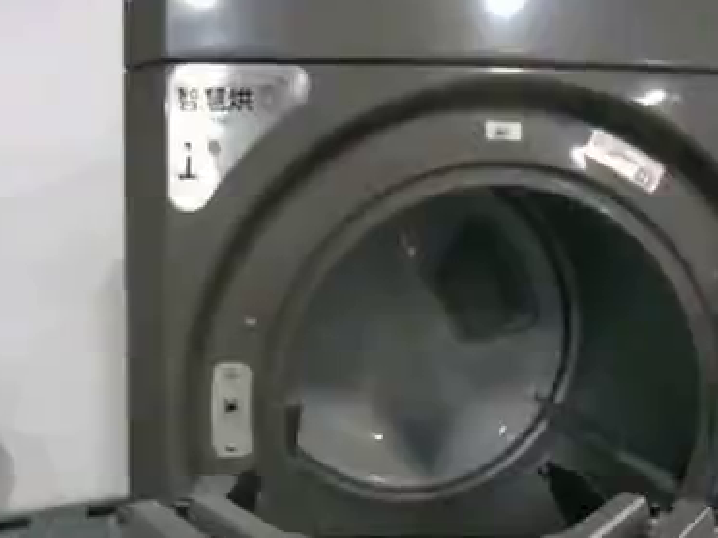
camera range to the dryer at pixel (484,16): 23.8 centimetres
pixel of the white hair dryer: not in frame
